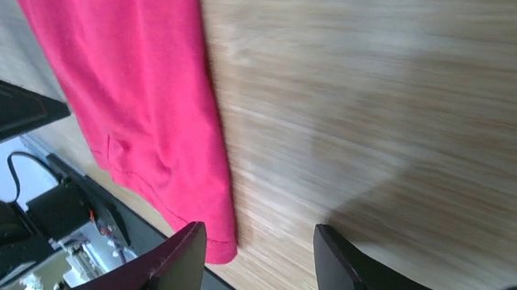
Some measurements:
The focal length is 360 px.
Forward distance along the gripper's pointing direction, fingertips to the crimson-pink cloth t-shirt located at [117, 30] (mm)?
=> 78 millimeters.
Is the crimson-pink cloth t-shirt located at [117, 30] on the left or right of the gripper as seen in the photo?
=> Left.
